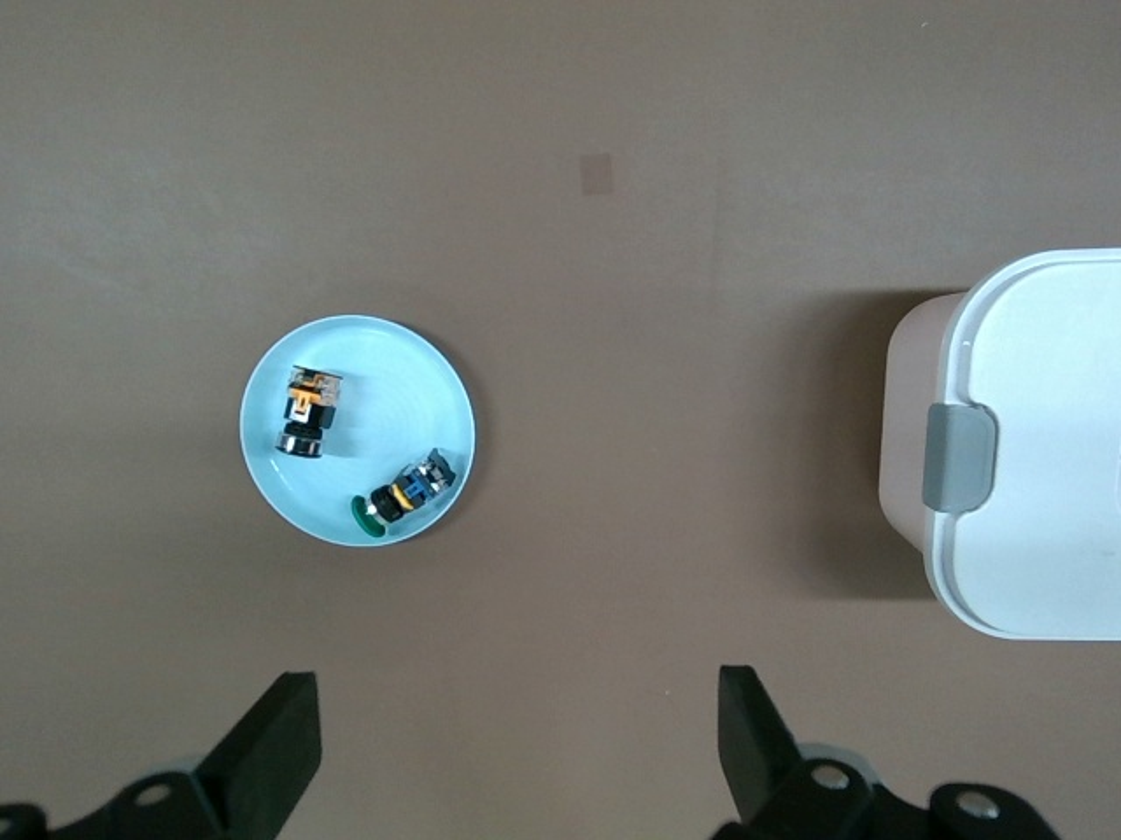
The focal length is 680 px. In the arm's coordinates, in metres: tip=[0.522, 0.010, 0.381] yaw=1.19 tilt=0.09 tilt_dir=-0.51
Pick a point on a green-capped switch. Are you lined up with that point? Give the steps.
Green-capped switch: at (408, 490)
Going straight down, the gripper lands at: (558, 420)
Error right in the picture ≈ -0.115 m
Error up in the picture ≈ -0.046 m
Picture right, in the arm's axes = (cos(yaw), sin(yaw)) = (cos(1.19), sin(1.19)) = (0.372, 0.928)
Picture up, in the arm's axes = (-sin(yaw), cos(yaw)) = (-0.928, 0.372)
Move = error right × picture right + error up × picture up = -0.115 × (0.372, 0.928) + (-0.046) × (-0.928, 0.372) = (0.000, -0.124) m
Target = tip + move = (0.522, 0.010) + (0.000, -0.124) = (0.522, -0.114) m
Distance to move = √(0.000² + (-0.124)²) = 0.124 m
Lined up (within 0.02 m)? 0.124 ≥ 0.02, so no
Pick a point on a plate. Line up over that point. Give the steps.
Plate: at (394, 371)
Going straight down, the gripper lands at: (558, 420)
Error right in the picture ≈ -0.129 m
Error up in the picture ≈ 0.043 m
Picture right, in the arm's axes = (cos(yaw), sin(yaw)) = (cos(1.19), sin(1.19)) = (0.372, 0.928)
Picture up, in the arm's axes = (-sin(yaw), cos(yaw)) = (-0.928, 0.372)
Move = error right × picture right + error up × picture up = -0.129 × (0.372, 0.928) + 0.043 × (-0.928, 0.372) = (-0.088, -0.104) m
Target = tip + move = (0.522, 0.010) + (-0.088, -0.104) = (0.434, -0.094) m
Distance to move = √((-0.088)² + (-0.104)²) = 0.136 m
Lined up to begin with (within 0.02 m)? 0.136 ≥ 0.02, so no
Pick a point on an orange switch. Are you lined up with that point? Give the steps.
Orange switch: at (312, 413)
Going straight down, the gripper lands at: (558, 420)
Error right in the picture ≈ -0.185 m
Error up in the picture ≈ 0.015 m
Picture right, in the arm's axes = (cos(yaw), sin(yaw)) = (cos(1.19), sin(1.19)) = (0.372, 0.928)
Picture up, in the arm's axes = (-sin(yaw), cos(yaw)) = (-0.928, 0.372)
Move = error right × picture right + error up × picture up = -0.185 × (0.372, 0.928) + 0.015 × (-0.928, 0.372) = (-0.083, -0.166) m
Target = tip + move = (0.522, 0.010) + (-0.083, -0.166) = (0.439, -0.156) m
Distance to move = √((-0.083)² + (-0.166)²) = 0.186 m
Lined up (within 0.02 m)? 0.186 ≥ 0.02, so no
